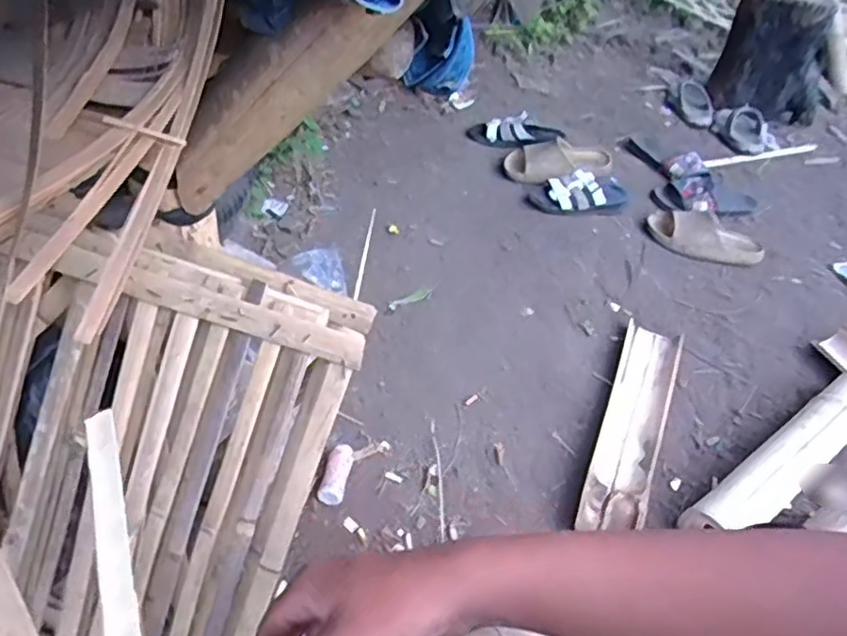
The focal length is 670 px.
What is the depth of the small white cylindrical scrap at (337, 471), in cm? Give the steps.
Endpoints: (346, 444), (326, 505)
Actual size: about 9.7 cm
Size in pixels = sqrt((346 - 326)^2 + (505 - 444)^2) = 64 px
Distance from the camera = focal length * actual size / size in pixels = 670 * 9.7 / 64 = 101.5 cm
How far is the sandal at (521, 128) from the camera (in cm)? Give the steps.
Endpoints: (465, 132), (565, 135)
Actual size: about 26.1 cm
Size in pixels = sqrt((565 - 465)^2 + (135 - 132)^2) = 100 px
Distance from the camera = focal length * actual size / size in pixels = 670 * 26.1 / 100 = 174.9 cm
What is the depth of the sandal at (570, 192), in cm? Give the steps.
Endpoints: (525, 197), (627, 193)
Actual size: about 24.1 cm
Size in pixels = sqrt((627 - 525)^2 + (197 - 193)^2) = 102 px
Distance from the camera = focal length * actual size / size in pixels = 670 * 24.1 / 102 = 158.3 cm
